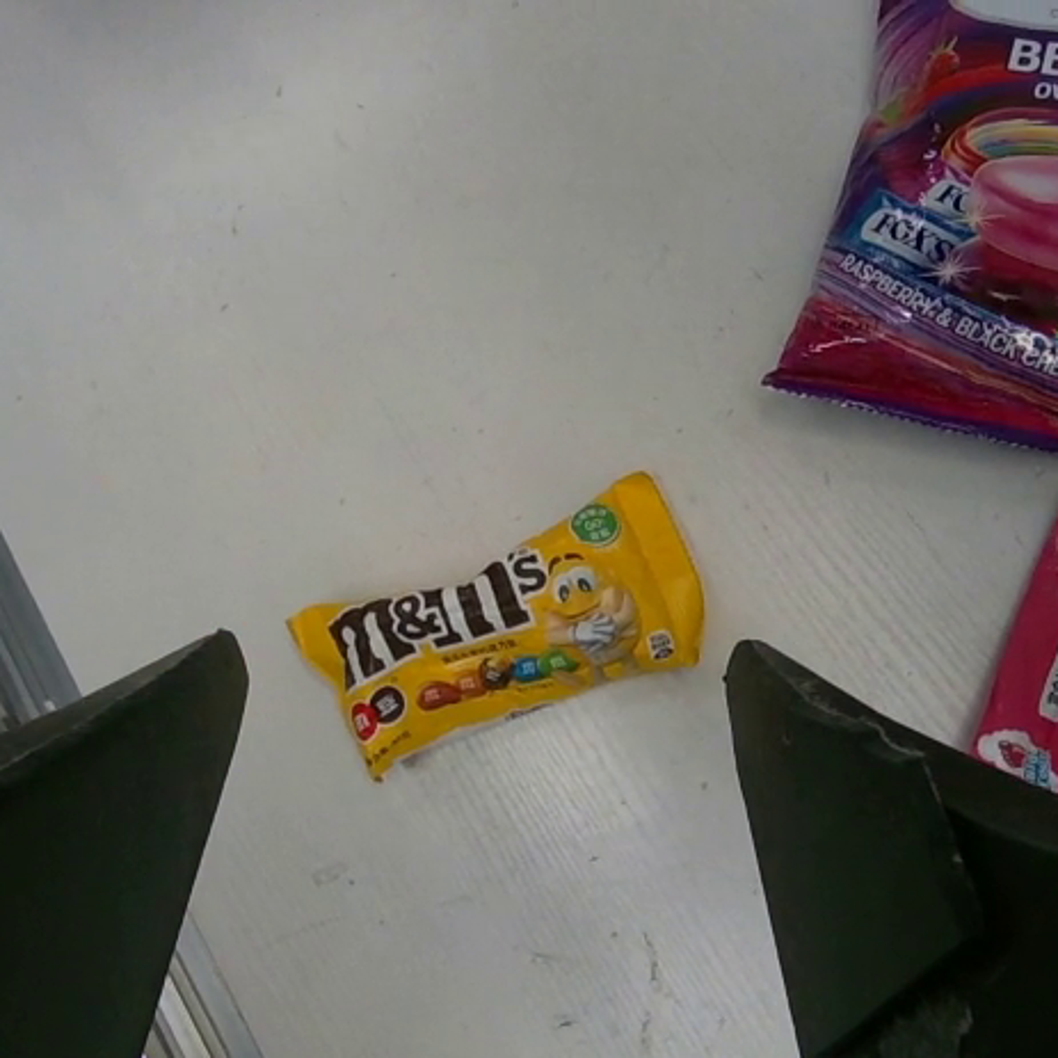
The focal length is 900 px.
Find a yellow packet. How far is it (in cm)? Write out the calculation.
Pixel: (595, 604)
Endpoints: (342, 701), (688, 558)
Size in the image = sqrt((688 - 342)^2 + (701 - 558)^2) = 374 px
Real size ≈ 12.1 cm
Distance from the camera = focal length * real size / size in the image = 900 * 12.1 / 374 = 29.1 cm
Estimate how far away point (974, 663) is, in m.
0.27
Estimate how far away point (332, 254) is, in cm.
34.2
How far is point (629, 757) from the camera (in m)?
0.29
